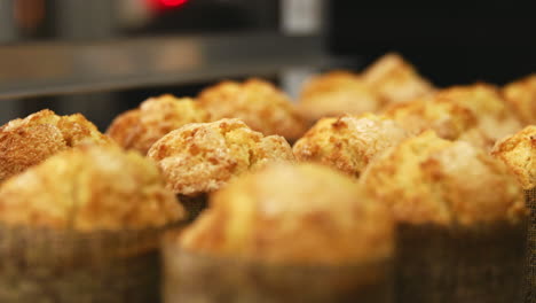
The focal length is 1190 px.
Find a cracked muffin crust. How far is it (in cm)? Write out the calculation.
Pixel: (293, 218)
Edge pixels: (188, 227), (392, 223)
Apparent size = sqrt((392 - 188)^2 + (227 - 223)^2) = 204 px
Real size ≈ 7.6 cm
Distance from the camera = focal length * real size / apparent size = 1190 * 7.6 / 204 = 44.3 cm
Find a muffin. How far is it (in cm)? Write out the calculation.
Pixel: (213, 157)
Edge pixels: (160, 169), (284, 140)
Apparent size = sqrt((284 - 160)^2 + (169 - 140)^2) = 127 px
Real size ≈ 6.0 cm
Distance from the camera = focal length * real size / apparent size = 1190 * 6.0 / 127 = 56.2 cm
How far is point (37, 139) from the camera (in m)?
0.576
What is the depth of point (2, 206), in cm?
47.9
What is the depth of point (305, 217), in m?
0.435
